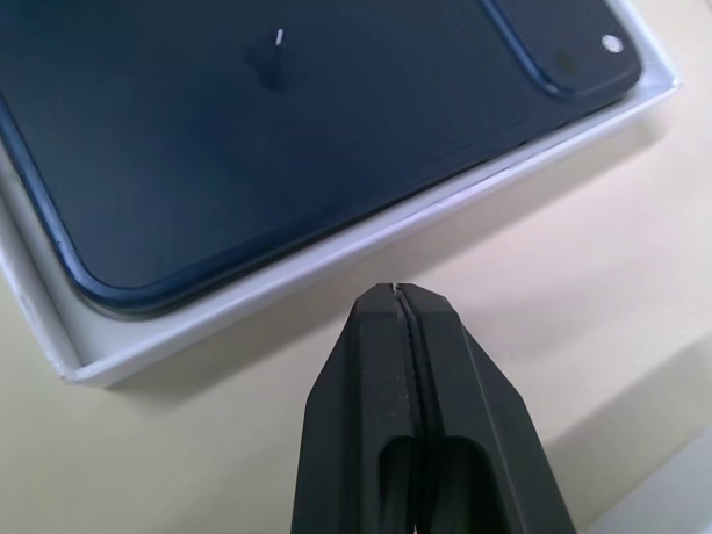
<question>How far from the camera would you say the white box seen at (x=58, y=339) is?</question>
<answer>95 mm.</answer>
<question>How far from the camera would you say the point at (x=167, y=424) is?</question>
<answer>116 mm.</answer>
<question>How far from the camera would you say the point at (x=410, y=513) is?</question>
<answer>63 mm.</answer>
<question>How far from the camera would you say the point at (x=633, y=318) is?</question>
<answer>144 mm.</answer>
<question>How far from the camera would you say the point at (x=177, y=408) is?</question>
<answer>115 mm.</answer>
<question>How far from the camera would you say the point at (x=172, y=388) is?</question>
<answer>113 mm.</answer>
